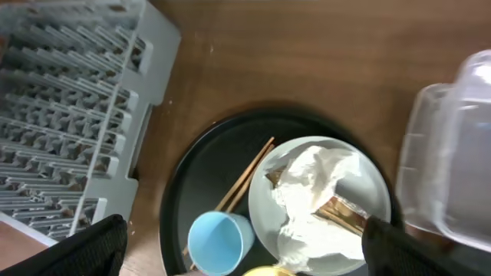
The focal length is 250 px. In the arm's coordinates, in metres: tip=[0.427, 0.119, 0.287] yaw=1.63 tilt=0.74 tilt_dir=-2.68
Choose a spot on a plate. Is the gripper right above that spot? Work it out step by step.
Plate: at (265, 207)
Spot straight below the gripper: (308, 208)
Error right in the image ≈ -0.067 m
Error up in the image ≈ 0.000 m
Image right, in the arm's axes = (cos(yaw), sin(yaw)) = (cos(1.63), sin(1.63)) = (-0.059, 0.998)
Image up, in the arm's axes = (-sin(yaw), cos(yaw)) = (-0.998, -0.059)
Move = error right × image right + error up × image up = -0.067 × (-0.059, 0.998) + 0.000 × (-0.998, -0.059) = (0.004, -0.067) m
New position = tip + move = (0.427, 0.119) + (0.004, -0.067) = (0.431, 0.052) m
Length of the move = √(0.004² + (-0.067)²) = 0.067 m
Lined up (within 0.02 m)? 0.067 ≥ 0.02, so no
